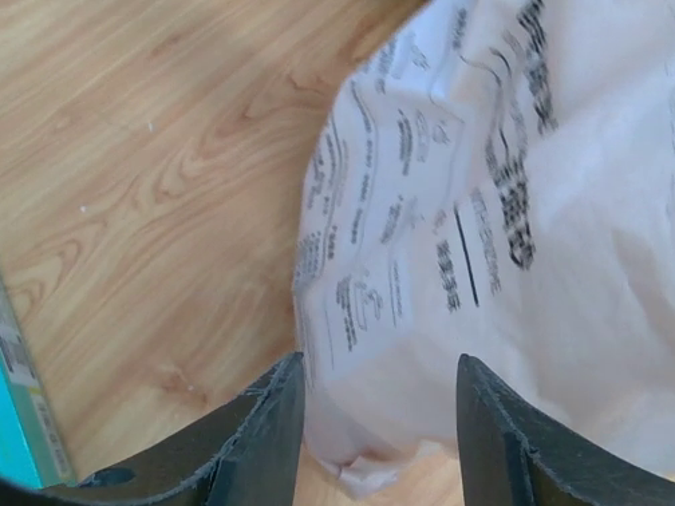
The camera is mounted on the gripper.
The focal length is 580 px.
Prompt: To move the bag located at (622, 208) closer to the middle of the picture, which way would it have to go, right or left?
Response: left

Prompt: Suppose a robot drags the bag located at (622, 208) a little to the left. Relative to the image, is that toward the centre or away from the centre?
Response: toward the centre

